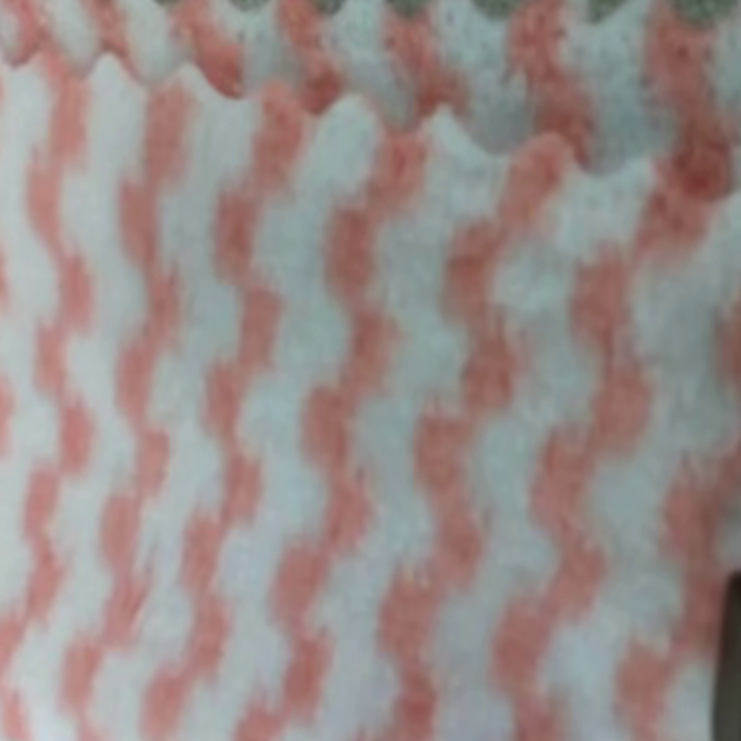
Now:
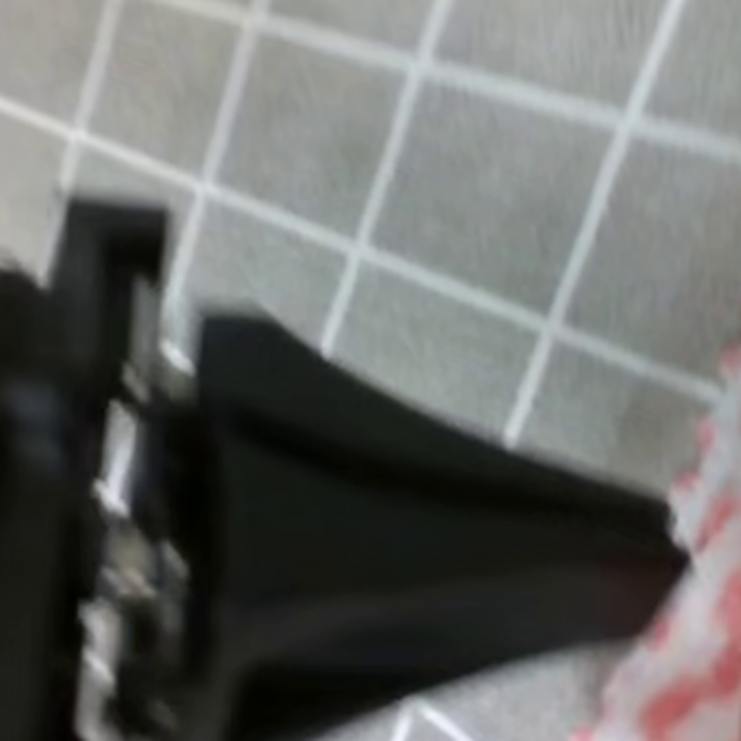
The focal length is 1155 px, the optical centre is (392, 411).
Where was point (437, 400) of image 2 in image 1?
out of view
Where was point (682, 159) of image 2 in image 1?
out of view
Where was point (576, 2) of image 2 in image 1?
out of view
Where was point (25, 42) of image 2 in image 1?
out of view
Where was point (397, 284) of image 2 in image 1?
out of view
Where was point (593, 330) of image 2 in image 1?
out of view
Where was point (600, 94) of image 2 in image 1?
out of view
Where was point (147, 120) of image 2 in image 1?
out of view
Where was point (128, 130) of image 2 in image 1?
out of view
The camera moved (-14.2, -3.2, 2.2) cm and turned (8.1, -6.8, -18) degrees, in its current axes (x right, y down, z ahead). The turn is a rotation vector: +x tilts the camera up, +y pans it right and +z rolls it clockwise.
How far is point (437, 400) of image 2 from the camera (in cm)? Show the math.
Match in image 1: out of view, so can't triangulate
Estimated depth ≈ 22.9 cm
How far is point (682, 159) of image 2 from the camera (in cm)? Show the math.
Match in image 1: out of view, so can't triangulate
Estimated depth ≈ 20.0 cm
